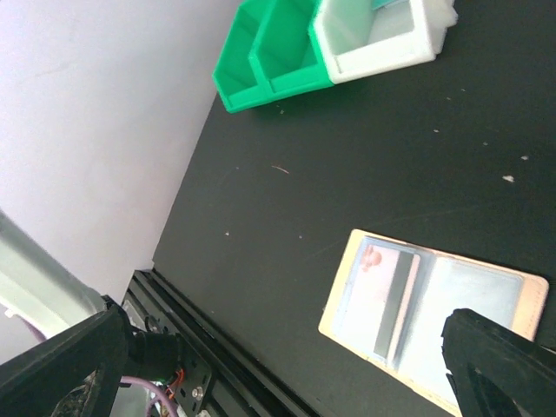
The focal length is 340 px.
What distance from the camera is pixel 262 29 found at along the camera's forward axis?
46.3 cm

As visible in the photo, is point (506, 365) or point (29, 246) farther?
point (29, 246)

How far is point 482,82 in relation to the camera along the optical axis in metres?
0.287

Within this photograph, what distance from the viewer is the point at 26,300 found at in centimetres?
34.2

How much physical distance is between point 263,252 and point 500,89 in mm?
296

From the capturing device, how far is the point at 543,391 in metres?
0.060

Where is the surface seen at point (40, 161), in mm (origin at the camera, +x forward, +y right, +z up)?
(616, -429, 89)

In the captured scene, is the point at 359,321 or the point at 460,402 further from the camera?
the point at 359,321

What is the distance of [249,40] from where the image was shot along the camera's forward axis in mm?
578

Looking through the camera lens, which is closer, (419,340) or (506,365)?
(506,365)

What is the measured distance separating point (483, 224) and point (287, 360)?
224 millimetres

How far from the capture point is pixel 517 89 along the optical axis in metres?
0.264

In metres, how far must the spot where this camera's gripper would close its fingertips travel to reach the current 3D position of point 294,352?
0.272

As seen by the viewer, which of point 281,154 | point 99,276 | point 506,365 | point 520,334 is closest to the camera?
point 506,365

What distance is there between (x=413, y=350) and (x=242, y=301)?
0.233m

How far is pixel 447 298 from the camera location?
24.7 centimetres

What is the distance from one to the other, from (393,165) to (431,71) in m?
0.100

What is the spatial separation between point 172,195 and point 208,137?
17.2 cm

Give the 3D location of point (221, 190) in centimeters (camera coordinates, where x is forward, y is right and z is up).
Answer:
(57.4, -9.0, 3.2)

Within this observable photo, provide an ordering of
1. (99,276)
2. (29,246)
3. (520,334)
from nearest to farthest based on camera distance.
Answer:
(520,334) → (29,246) → (99,276)

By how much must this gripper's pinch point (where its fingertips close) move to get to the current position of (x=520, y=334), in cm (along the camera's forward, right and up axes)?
(11.4, 15.1, -4.5)

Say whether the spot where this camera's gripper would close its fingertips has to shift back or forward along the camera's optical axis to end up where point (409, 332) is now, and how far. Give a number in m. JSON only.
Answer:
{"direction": "forward", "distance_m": 0.163}

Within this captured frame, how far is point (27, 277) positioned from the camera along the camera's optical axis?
13.25 inches

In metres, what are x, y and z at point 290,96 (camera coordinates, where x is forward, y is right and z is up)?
(0.505, 0.024, 0.167)

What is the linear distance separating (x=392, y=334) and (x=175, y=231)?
0.490 m

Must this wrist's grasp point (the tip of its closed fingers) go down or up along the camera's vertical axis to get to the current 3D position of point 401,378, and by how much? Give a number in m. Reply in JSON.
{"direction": "down", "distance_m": 0.094}

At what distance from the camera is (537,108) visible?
24.9 centimetres
